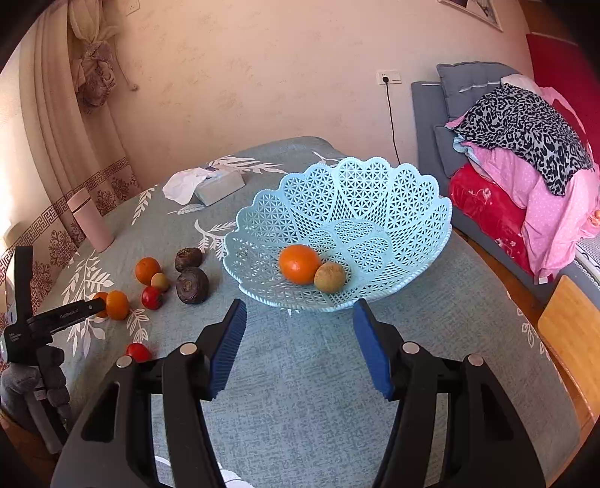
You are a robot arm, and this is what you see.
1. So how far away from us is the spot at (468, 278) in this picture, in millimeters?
Approximately 161 mm
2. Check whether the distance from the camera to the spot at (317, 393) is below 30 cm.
Yes
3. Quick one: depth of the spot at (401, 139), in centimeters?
Approximately 126 cm
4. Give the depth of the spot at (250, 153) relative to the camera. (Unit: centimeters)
Approximately 57 cm
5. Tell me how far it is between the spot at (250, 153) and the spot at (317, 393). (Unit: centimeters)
Approximately 58 cm
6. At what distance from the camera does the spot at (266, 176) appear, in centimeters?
Approximately 45 cm
